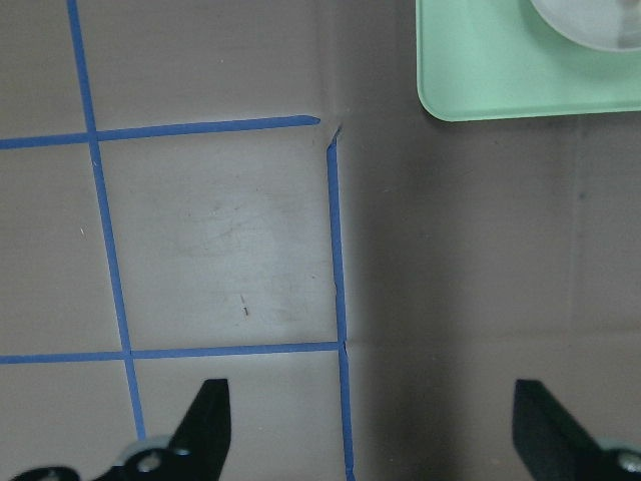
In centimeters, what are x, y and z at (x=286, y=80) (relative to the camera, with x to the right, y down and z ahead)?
(-3.7, -15.5, 45.3)

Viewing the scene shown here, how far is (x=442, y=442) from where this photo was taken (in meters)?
0.52

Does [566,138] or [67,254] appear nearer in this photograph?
[566,138]

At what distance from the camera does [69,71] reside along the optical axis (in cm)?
45.9

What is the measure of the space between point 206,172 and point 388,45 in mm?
218

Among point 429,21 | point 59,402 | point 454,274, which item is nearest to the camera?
point 429,21

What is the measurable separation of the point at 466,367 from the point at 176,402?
32.6 centimetres

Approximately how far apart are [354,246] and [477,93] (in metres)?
0.19

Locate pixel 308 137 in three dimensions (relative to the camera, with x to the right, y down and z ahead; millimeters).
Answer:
(-16, -102, 463)

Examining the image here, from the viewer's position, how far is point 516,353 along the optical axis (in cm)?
49.9

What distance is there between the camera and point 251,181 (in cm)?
47.3

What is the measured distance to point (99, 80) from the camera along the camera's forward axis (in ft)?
1.51

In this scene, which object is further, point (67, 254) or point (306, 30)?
point (67, 254)

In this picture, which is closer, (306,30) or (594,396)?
(306,30)

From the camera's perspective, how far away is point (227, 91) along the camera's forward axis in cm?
45.7

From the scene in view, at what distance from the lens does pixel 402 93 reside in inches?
17.78

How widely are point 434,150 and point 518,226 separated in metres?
0.12

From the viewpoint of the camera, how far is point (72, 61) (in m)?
0.46

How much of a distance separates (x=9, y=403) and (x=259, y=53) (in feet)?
1.59

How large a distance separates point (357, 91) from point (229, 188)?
0.526 feet

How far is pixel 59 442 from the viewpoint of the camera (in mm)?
541

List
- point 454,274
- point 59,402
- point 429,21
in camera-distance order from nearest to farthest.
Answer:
point 429,21
point 454,274
point 59,402

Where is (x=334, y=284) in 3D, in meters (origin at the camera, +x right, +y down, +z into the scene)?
(0.010, 0.047, 0.491)
